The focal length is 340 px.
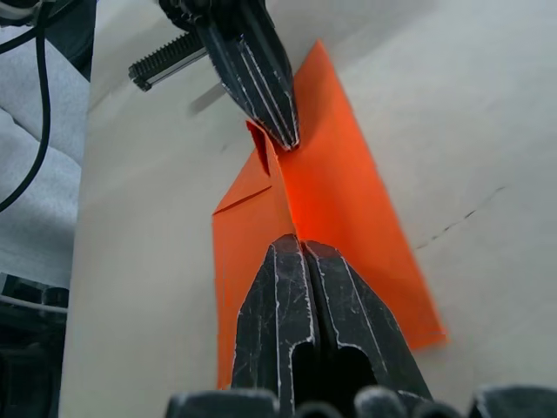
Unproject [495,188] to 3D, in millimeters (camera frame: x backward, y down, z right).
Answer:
(-95, -5, 60)

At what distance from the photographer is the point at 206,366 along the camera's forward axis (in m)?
0.119

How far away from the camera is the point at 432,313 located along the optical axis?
3.60 inches

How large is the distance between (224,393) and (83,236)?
7.12 inches

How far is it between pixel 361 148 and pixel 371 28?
0.061 meters

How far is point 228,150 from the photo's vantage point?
16.1cm

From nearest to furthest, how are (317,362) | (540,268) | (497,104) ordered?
(317,362)
(540,268)
(497,104)

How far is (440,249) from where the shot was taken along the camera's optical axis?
0.316ft

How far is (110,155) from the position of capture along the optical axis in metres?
0.217

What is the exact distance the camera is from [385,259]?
10.5 cm

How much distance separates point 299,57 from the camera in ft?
0.536

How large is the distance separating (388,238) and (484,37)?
7.9cm

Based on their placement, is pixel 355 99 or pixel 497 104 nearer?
pixel 497 104

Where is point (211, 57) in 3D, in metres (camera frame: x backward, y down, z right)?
(-0.148, -0.065, -0.030)

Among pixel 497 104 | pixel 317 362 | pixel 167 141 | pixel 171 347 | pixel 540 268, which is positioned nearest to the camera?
pixel 317 362

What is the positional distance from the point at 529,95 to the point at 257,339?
10.5 centimetres

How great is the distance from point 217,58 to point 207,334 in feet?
0.366

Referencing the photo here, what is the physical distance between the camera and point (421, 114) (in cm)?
11.7

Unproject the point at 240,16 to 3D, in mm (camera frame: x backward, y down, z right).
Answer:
(-147, -83, -17)

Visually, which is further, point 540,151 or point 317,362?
point 540,151

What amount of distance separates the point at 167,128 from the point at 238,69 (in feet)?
0.245

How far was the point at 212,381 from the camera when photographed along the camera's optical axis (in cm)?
11.5

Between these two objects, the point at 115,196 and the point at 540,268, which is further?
the point at 115,196
